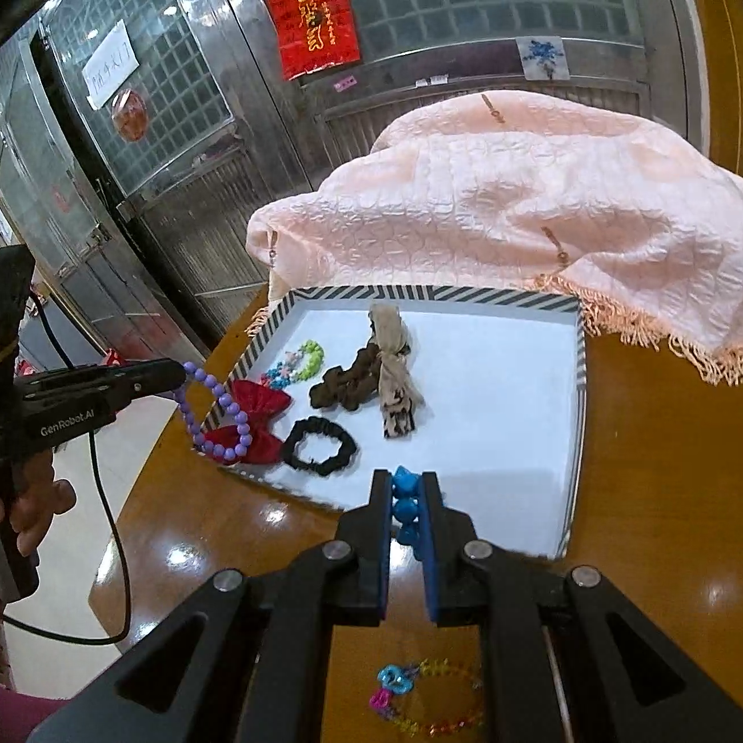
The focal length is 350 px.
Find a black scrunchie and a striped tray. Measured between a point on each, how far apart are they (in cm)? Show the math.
Black scrunchie: at (314, 424), depth ≈ 30.6 cm
Striped tray: at (498, 359), depth ≈ 30.9 cm
Offset across the image ≈ 17.6 cm
Depth offset = 30.9 - 30.6 = 0.3 cm
Total distance = sqrt(offset across the image^2 + depth offset^2) = sqrt(17.6^2 + 0.3^2) = 17.6 cm
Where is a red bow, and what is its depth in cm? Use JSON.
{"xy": [263, 403], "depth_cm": 33.5}
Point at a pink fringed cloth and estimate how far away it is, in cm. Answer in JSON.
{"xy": [498, 187], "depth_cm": 33.0}
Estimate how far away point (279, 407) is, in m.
0.34
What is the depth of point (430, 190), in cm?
33.9
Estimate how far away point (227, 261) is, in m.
0.99
